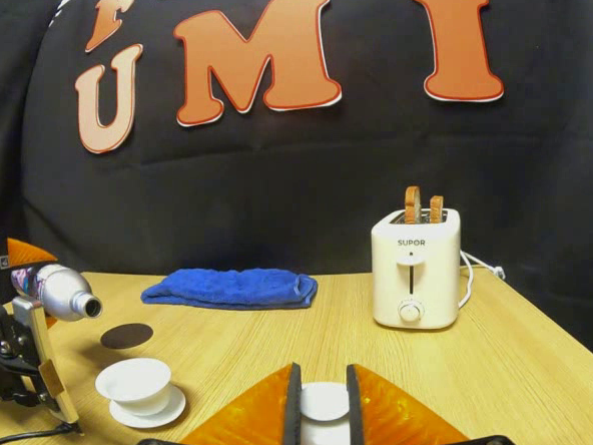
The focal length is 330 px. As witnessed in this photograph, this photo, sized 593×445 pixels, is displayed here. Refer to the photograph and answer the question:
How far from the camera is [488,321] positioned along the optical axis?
0.370 m

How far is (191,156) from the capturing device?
2.222ft

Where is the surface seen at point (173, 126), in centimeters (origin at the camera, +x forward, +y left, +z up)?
(67.3, 28.6, 25.0)

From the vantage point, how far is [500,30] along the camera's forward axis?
391 mm

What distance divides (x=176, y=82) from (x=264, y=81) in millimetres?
233

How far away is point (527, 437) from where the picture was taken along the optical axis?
0.150 m

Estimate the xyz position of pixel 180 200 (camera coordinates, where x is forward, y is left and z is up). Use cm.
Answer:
(71.2, 27.0, 5.7)

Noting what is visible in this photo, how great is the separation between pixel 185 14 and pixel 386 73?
0.534 m

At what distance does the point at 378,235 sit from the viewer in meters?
0.406

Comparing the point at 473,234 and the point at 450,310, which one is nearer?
the point at 450,310

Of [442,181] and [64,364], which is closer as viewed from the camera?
[64,364]

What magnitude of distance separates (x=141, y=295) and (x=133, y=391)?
41.9cm

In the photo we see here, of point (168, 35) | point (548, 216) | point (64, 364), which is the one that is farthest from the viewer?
point (168, 35)

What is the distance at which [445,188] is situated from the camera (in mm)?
541

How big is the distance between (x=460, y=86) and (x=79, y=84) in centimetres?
105.0

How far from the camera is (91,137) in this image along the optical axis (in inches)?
30.26

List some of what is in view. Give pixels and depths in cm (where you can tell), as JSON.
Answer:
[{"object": "toaster", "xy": [415, 270], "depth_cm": 37.2}, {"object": "bottle", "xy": [61, 292]}, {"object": "white lid", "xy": [325, 405], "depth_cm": 11.0}, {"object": "blue cloth", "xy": [231, 288], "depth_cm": 61.5}]

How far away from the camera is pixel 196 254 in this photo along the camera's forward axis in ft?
2.417
